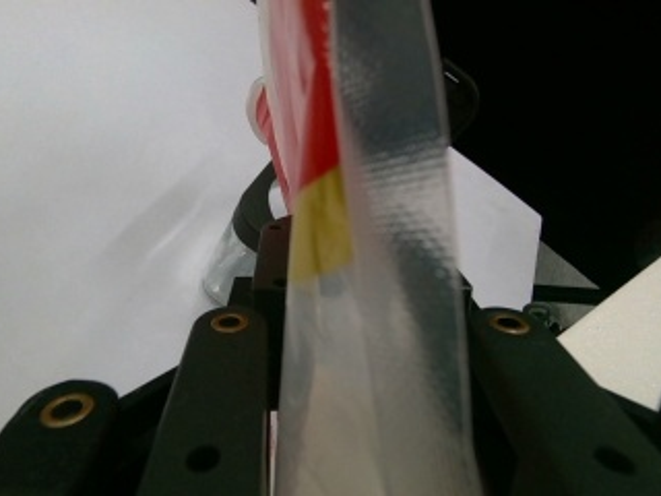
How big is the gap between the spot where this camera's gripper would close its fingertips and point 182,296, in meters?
0.181

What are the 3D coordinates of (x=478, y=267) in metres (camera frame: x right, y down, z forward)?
(0.132, 0.018, 0.413)

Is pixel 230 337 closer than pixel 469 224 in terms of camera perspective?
Yes

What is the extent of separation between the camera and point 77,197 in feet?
0.871

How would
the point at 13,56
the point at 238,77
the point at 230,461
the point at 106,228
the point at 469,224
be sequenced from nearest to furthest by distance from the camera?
the point at 230,461
the point at 106,228
the point at 13,56
the point at 238,77
the point at 469,224

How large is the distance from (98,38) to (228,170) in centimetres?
15.2

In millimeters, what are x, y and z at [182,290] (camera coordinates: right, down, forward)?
(-90, 26, 268)

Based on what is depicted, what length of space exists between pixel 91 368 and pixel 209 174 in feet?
0.523

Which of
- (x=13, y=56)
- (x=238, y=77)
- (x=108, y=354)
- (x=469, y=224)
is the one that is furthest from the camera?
(x=469, y=224)

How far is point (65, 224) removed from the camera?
0.253 metres

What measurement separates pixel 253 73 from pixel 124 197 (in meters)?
0.190

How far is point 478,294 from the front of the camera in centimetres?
39.4

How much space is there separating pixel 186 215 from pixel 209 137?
0.263ft

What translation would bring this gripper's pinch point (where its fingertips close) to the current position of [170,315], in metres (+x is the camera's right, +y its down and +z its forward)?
(-0.095, 0.037, 0.144)

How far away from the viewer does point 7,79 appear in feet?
0.932

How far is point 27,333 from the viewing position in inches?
8.45

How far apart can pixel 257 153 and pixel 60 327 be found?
19.6cm

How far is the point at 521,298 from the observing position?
0.420 metres

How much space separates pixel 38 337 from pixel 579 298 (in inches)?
58.54

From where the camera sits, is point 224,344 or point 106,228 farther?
point 106,228

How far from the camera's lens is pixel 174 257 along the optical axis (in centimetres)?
27.7

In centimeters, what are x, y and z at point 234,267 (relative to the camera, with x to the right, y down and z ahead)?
(-5.3, 1.1, 24.3)

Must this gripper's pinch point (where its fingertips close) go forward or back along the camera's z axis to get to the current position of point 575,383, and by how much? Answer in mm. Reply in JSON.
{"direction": "back", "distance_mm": 48}

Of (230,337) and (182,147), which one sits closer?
(230,337)

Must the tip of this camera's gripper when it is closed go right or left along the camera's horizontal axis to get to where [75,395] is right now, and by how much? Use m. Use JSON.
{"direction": "left", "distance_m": 0.036}

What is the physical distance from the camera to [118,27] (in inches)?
14.11

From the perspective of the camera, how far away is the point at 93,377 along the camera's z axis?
0.219 metres
